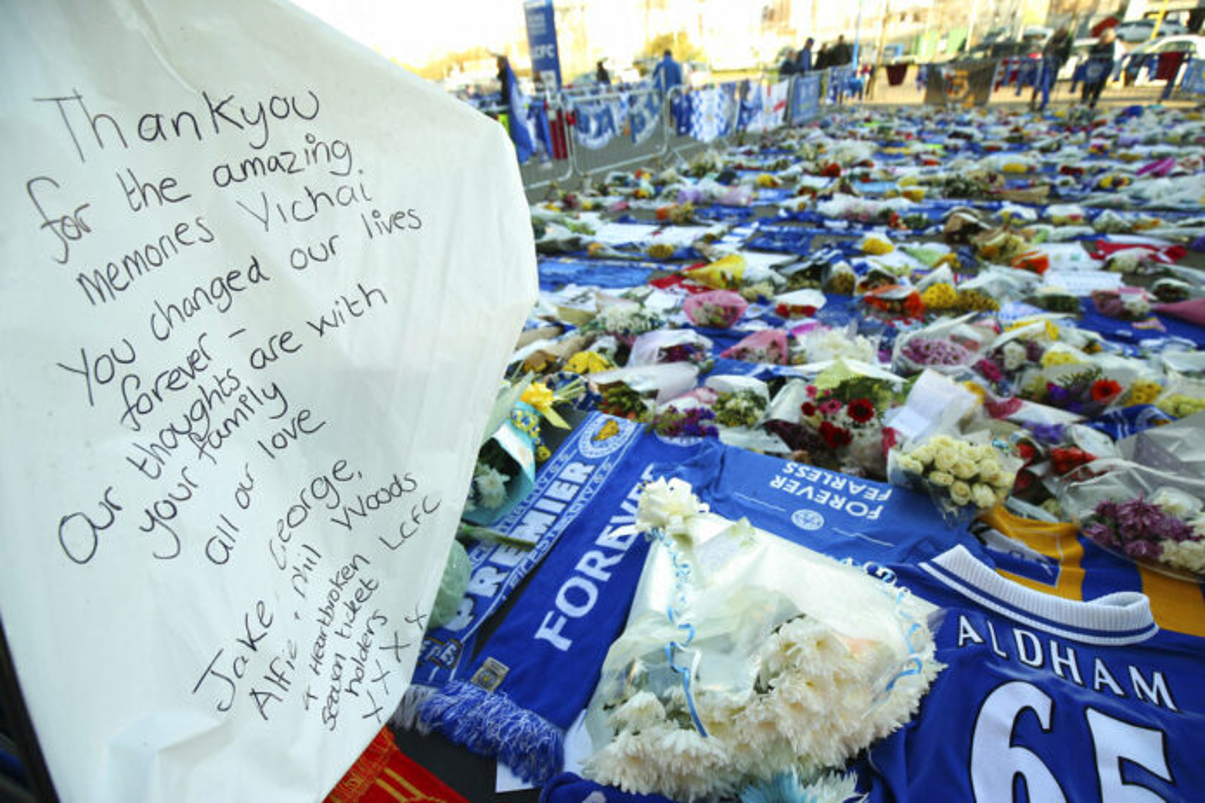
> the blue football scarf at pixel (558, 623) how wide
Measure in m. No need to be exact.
roughly 0.15 metres
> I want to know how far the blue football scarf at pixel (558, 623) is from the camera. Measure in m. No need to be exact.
Maybe 0.98 metres.
